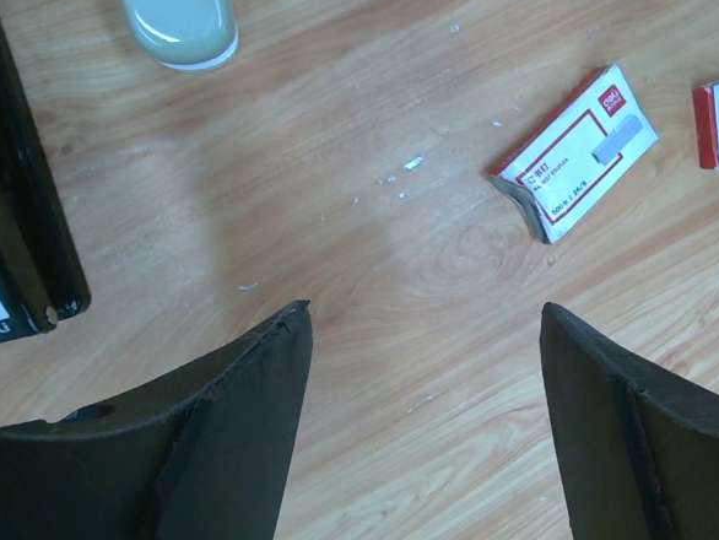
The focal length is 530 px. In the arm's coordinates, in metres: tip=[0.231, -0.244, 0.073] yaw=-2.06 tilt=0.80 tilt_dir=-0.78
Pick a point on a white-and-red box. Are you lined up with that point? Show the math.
White-and-red box: pixel (562, 168)
Going straight down, the gripper lands at: (378, 272)
Gap right in the image ≈ 0.073 m
Gap up in the image ≈ 0.042 m
Image right, in the arm's axes = (cos(yaw), sin(yaw)) = (cos(-2.06), sin(-2.06)) = (-0.470, -0.883)
Image up, in the arm's axes = (-sin(yaw), cos(yaw)) = (0.883, -0.470)
Move = gap right × image right + gap up × image up = 0.073 × (-0.470, -0.883) + 0.042 × (0.883, -0.470) = (0.003, -0.084) m
Goal = tip + move = (0.231, -0.244) + (0.003, -0.084) = (0.234, -0.328) m
Length of the move = √(0.003² + (-0.084)²) = 0.084 m
Lined up (within 0.02 m)? 0.084 ≥ 0.02, so no
